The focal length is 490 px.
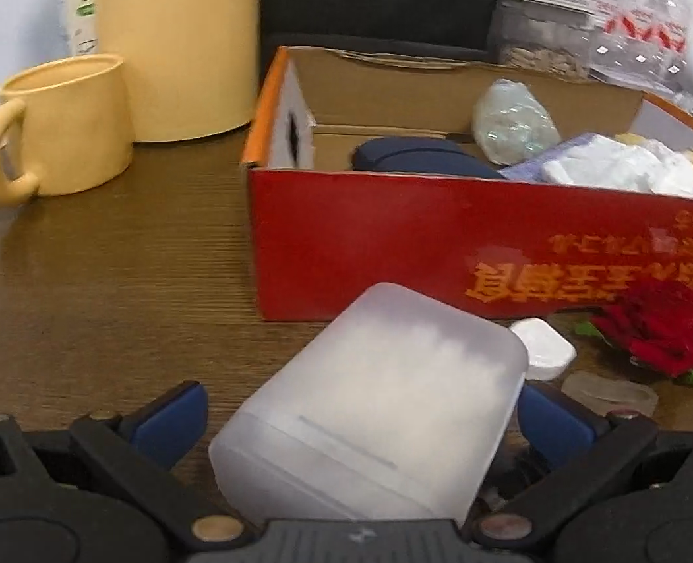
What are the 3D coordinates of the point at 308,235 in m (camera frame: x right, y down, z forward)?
(-0.014, -0.017, 0.179)

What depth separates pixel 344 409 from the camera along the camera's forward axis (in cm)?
11.8

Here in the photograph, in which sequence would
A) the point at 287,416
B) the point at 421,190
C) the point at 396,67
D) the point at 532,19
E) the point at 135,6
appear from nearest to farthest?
the point at 287,416, the point at 421,190, the point at 135,6, the point at 396,67, the point at 532,19

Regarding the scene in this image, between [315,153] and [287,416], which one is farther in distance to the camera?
[315,153]

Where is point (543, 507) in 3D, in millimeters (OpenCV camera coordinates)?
(29, 34, 64)

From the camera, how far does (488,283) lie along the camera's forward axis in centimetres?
19.9

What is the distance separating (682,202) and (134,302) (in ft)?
0.82

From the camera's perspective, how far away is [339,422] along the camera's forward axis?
0.375ft

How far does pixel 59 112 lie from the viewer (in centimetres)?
25.9

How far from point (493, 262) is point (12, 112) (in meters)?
0.28

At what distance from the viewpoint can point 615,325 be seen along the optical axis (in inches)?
7.52

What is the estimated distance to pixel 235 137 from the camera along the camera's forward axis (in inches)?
14.72

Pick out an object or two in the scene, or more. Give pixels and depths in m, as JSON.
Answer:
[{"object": "frosted plastic box", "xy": [374, 417], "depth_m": 0.116}]

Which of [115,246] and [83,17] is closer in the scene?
[115,246]

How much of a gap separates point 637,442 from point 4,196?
1.077 ft

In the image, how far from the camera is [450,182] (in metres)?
0.17

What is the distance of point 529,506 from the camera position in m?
0.07

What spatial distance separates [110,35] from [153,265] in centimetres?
20.8
